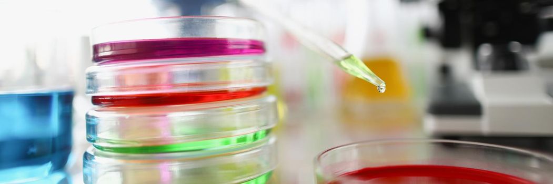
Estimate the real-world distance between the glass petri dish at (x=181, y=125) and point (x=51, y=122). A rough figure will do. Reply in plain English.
Taking depth into account, the glass petri dish at (x=181, y=125) and point (x=51, y=122) are 11 centimetres apart.
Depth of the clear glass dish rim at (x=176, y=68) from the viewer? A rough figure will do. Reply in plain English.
The clear glass dish rim at (x=176, y=68) lies at roughly 28 centimetres from the camera.
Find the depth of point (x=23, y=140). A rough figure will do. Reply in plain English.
The z-distance from the camera to point (x=23, y=140) is 31 centimetres.
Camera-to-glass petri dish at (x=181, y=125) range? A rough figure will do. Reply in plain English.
From the lens, the glass petri dish at (x=181, y=125) is about 27 centimetres away.
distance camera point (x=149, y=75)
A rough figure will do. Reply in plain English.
Point (x=149, y=75) appears at a camera distance of 28 centimetres.
